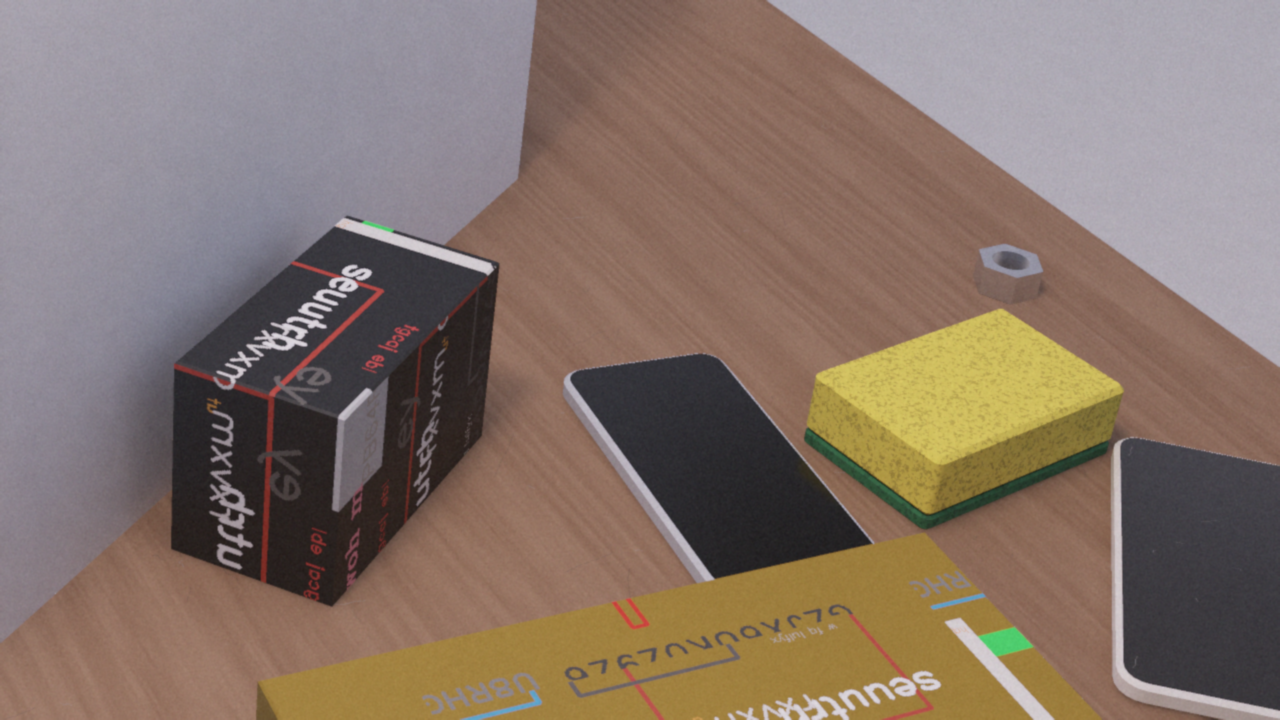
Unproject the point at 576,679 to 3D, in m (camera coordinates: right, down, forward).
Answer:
(-0.018, 0.088, 0.627)

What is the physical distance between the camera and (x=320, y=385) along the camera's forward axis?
2.350 ft

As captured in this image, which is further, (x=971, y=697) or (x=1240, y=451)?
(x=1240, y=451)

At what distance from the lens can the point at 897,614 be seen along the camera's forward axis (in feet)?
2.199

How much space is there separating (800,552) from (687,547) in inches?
1.56

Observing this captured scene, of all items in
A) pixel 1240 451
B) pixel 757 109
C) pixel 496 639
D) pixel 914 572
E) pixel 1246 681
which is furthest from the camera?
pixel 757 109

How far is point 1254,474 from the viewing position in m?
0.865

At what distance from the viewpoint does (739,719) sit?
622mm

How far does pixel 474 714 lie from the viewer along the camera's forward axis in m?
0.610

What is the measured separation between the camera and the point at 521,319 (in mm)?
911

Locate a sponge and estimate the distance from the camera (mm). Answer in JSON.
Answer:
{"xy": [961, 416], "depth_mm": 830}

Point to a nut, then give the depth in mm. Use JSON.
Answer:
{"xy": [1007, 274], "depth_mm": 965}

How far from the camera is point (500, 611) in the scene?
2.466ft

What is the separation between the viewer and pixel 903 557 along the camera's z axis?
0.695m

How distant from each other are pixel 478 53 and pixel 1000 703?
1.304ft

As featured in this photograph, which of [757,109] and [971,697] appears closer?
[971,697]

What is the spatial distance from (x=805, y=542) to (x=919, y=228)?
0.879 ft

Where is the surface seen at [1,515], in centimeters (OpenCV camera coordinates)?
(-19.3, 4.7, 68.4)

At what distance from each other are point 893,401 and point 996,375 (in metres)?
0.049
